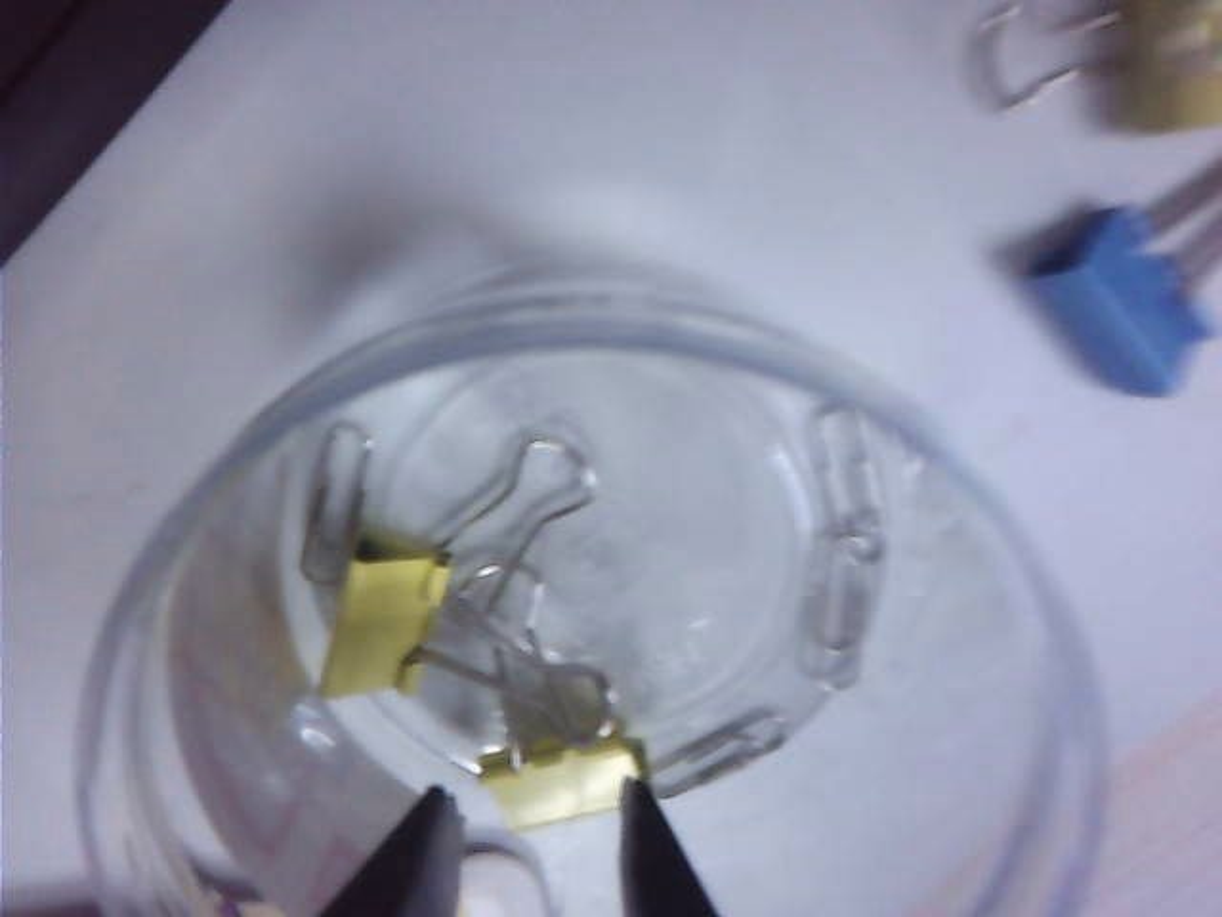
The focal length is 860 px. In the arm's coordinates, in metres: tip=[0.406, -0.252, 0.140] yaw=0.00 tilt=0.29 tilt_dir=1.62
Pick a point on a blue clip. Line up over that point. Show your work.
Blue clip: at (1117, 300)
Where the gripper would land: (578, 614)
Gap right in the picture ≈ 0.079 m
Gap up in the picture ≈ 0.055 m
Picture right, in the arm's axes = (cos(yaw), sin(yaw)) = (cos(0.00), sin(0.00)) = (1.000, 0.000)
Picture up, in the arm's axes = (-sin(yaw), cos(yaw)) = (0.000, 1.000)
Move = gap right × picture right + gap up × picture up = 0.079 × (1.000, 0.000) + 0.055 × (0.000, 1.000) = (0.079, 0.055) m
New position = tip + move = (0.406, -0.252) + (0.079, 0.055) = (0.485, -0.197) m
Distance to move = √(0.079² + 0.055²) = 0.096 m
Already lined up (within 0.02 m)? 0.096 ≥ 0.02, so no
